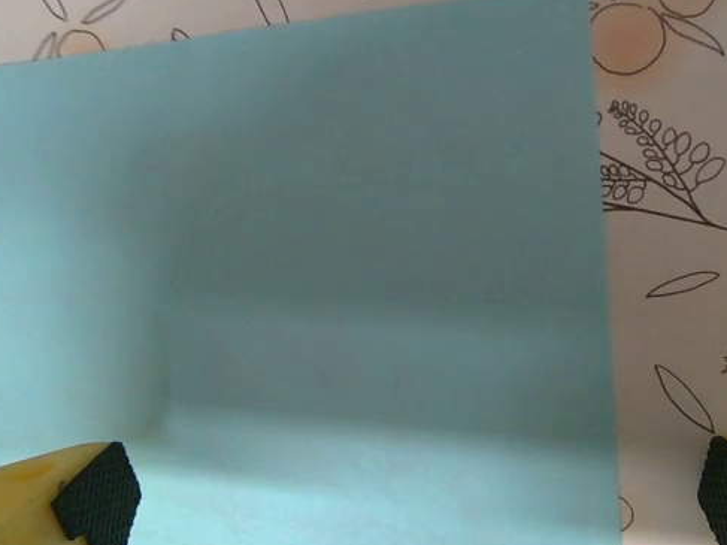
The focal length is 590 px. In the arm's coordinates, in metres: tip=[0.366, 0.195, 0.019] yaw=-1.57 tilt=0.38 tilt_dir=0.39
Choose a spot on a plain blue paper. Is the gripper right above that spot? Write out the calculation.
Plain blue paper: at (324, 226)
Where the gripper would land: (426, 448)
Gap right in the image ≈ -0.016 m
Gap up in the image ≈ 0.039 m
Image right, in the arm's axes = (cos(yaw), sin(yaw)) = (cos(-1.57), sin(-1.57)) = (0.001, -1.000)
Image up, in the arm's axes = (-sin(yaw), cos(yaw)) = (1.000, 0.001)
Move = gap right · image right + gap up · image up = -0.016 · (0.001, -1.000) + 0.039 · (1.000, 0.001) = (0.039, 0.016) m
Goal = tip + move = (0.366, 0.195) + (0.039, 0.016) = (0.405, 0.211) m
Length of the move = √(0.039² + 0.016²) = 0.042 m
Lined up (within 0.02 m)? 0.042 ≥ 0.02, so no
